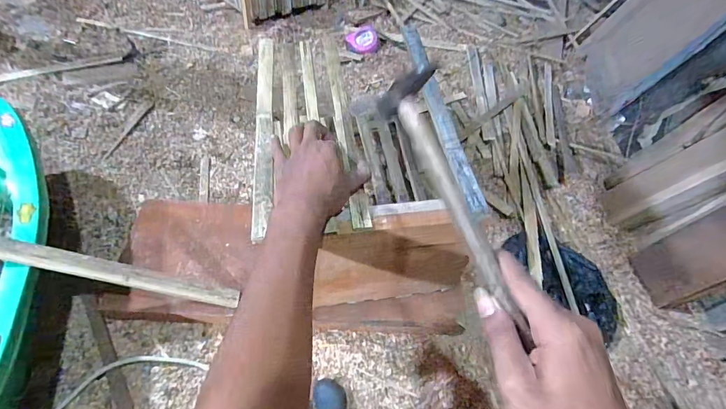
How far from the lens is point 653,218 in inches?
27.57

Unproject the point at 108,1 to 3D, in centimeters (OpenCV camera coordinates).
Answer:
(-76.8, -61.4, 120.4)

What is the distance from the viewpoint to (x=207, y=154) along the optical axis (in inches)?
32.54

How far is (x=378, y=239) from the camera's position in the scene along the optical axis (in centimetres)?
46.2

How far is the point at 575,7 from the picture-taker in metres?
1.377

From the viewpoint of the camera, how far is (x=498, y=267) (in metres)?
0.291

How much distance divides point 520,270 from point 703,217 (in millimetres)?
571

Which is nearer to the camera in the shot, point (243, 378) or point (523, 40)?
point (243, 378)

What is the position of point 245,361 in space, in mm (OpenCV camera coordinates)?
(-77, 102, 260)

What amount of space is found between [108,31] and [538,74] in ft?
3.865

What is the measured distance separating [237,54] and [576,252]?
93.2 centimetres

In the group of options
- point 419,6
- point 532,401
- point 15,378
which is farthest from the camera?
point 419,6

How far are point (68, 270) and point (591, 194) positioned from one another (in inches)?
35.40

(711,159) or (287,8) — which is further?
(287,8)

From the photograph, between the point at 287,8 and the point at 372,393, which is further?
the point at 287,8

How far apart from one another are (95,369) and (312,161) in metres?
0.448

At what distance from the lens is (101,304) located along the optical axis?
60.2 cm

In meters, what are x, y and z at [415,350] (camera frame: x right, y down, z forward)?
(0.080, 0.220, 0.600)

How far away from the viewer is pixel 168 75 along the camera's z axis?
0.966m

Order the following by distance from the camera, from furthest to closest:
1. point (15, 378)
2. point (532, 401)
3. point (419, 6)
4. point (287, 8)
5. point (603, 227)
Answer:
1. point (419, 6)
2. point (287, 8)
3. point (603, 227)
4. point (15, 378)
5. point (532, 401)

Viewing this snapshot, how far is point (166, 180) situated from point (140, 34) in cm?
56.2

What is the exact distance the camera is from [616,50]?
1013 millimetres

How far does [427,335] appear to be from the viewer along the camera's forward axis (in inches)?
24.03
